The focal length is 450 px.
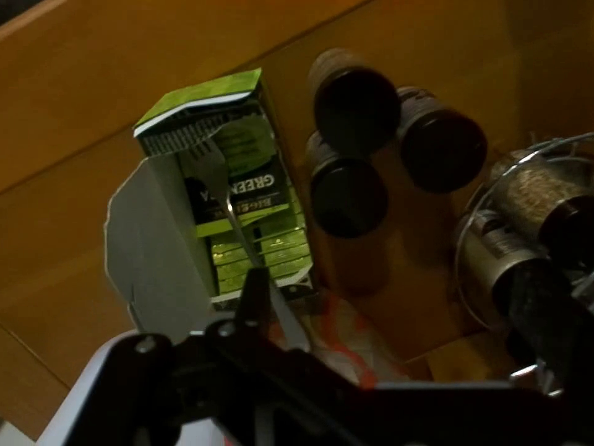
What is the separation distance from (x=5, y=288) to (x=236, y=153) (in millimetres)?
239

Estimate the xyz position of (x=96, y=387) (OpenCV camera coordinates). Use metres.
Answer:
(-0.041, 0.033, 0.093)

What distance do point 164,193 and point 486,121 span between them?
0.227 metres

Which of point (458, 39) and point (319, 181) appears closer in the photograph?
point (319, 181)

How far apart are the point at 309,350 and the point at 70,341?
232 millimetres

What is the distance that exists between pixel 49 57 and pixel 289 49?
151 mm

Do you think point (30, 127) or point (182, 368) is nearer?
point (182, 368)

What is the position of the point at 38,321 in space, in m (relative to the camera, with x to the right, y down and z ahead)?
(-0.221, 0.085, 0.394)

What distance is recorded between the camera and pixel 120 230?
19.6 centimetres

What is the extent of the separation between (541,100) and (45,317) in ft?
1.404

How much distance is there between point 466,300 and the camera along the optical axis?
0.345 metres

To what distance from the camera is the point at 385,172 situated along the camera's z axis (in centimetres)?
33.9

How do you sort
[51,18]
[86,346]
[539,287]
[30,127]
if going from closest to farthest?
[539,287], [51,18], [30,127], [86,346]

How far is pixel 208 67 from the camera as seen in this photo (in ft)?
0.979

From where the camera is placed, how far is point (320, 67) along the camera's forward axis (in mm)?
272

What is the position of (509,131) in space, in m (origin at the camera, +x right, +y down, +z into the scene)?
(0.155, -0.067, 0.328)

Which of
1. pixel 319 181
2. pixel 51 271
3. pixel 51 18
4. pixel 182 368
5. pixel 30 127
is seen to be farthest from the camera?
pixel 51 271

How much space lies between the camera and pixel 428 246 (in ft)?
1.219

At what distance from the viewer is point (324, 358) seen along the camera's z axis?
0.969 feet

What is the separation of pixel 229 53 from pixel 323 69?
0.071 metres

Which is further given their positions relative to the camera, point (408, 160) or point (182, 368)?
point (408, 160)

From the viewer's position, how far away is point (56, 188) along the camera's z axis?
33.5 cm

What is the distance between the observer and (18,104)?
0.995ft
